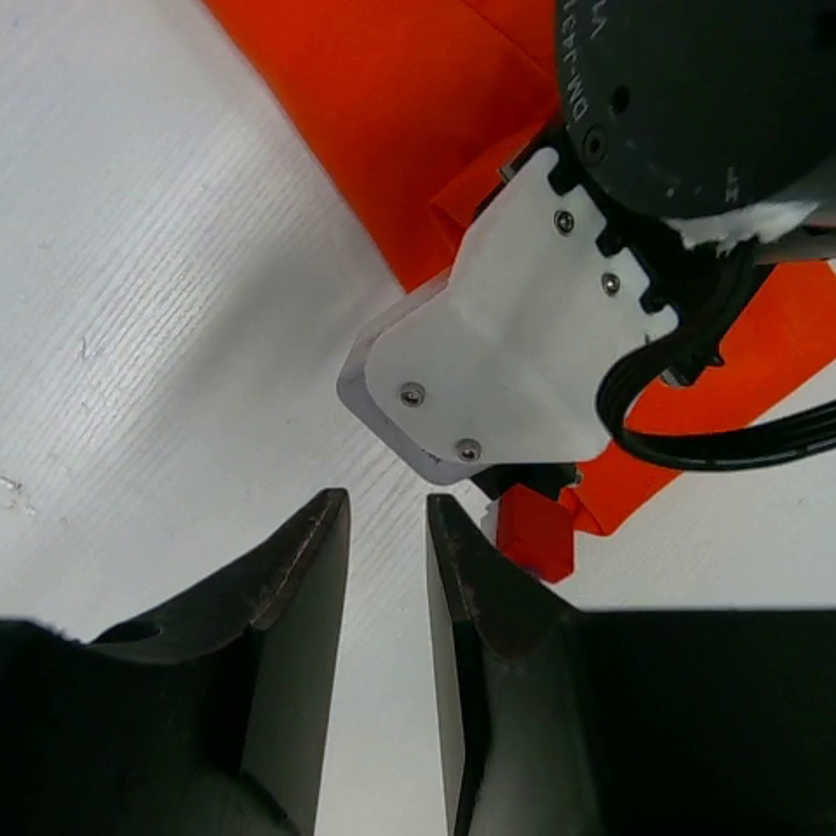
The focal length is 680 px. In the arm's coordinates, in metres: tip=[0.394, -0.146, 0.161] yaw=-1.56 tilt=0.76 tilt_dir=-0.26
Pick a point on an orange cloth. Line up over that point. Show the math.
Orange cloth: at (413, 96)
Going straight down, the gripper lands at: (319, 418)
Gap right in the image ≈ 0.035 m
Gap up in the image ≈ 0.123 m
Image right, in the arm's axes = (cos(yaw), sin(yaw)) = (cos(-1.56), sin(-1.56)) = (0.011, -1.000)
Image up, in the arm's axes = (-sin(yaw), cos(yaw)) = (1.000, 0.011)
Move = gap right × image right + gap up × image up = 0.035 × (0.011, -1.000) + 0.123 × (1.000, 0.011) = (0.123, -0.034) m
Goal = tip + move = (0.394, -0.146) + (0.123, -0.034) = (0.517, -0.180) m
Distance to move = √(0.123² + (-0.034)²) = 0.128 m
Lined up to begin with (within 0.02 m)? 0.128 ≥ 0.02, so no
